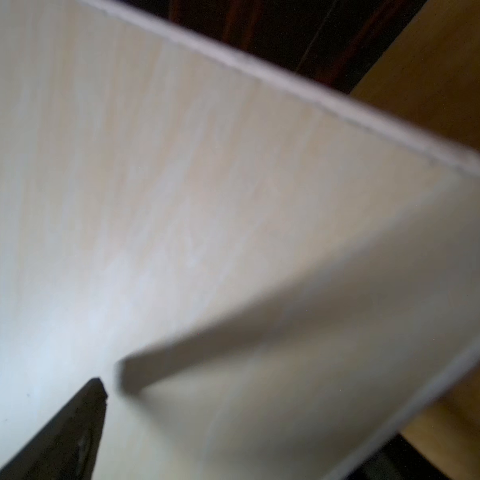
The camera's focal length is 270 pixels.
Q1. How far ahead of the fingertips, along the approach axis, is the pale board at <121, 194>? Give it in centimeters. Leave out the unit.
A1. 1.1

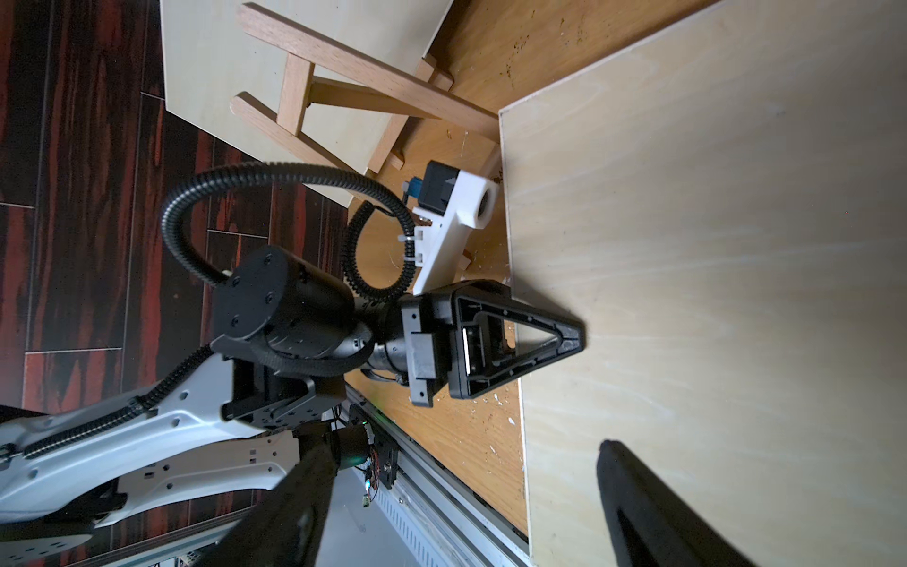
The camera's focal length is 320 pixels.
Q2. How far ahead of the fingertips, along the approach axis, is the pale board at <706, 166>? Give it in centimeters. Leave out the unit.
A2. 9.9

